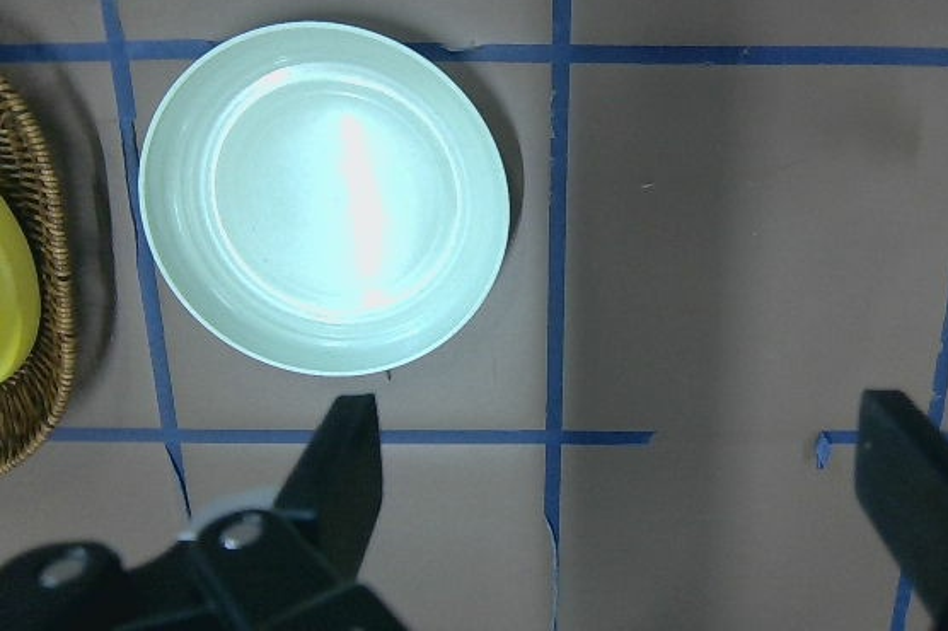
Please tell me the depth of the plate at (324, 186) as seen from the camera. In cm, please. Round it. Maybe 45 cm.
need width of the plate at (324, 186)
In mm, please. 197 mm
